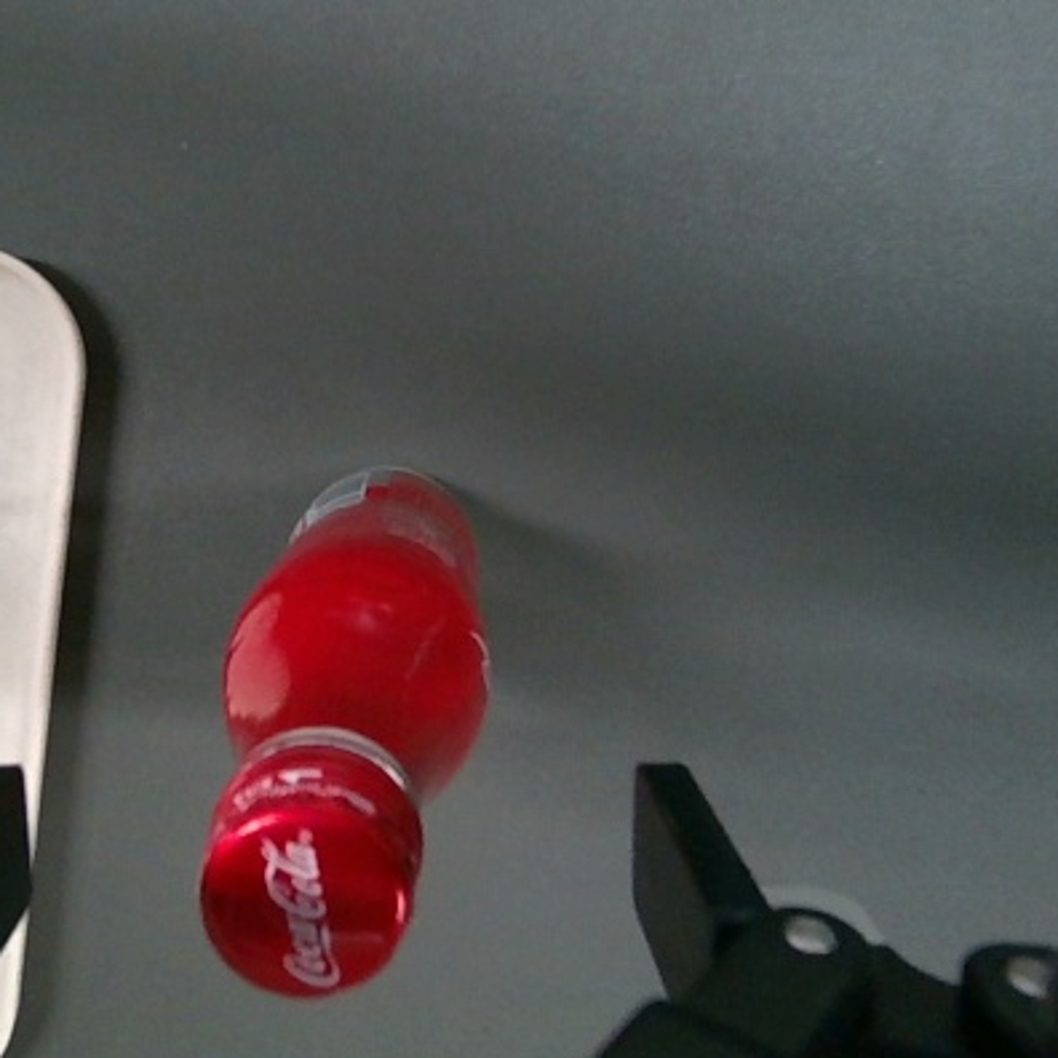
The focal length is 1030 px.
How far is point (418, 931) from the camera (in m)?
0.321
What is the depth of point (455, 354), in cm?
30.2
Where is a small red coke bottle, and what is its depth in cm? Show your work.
Location: (356, 671)
Opposite edges: (227, 719), (469, 746)
Apparent size = √((469 - 227)² + (746 - 719)²) = 244 px
Real size ≈ 4.3 cm
Depth = focal length · real size / apparent size = 1030 · 4.3 / 244 = 18.2 cm
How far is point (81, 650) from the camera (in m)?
0.314
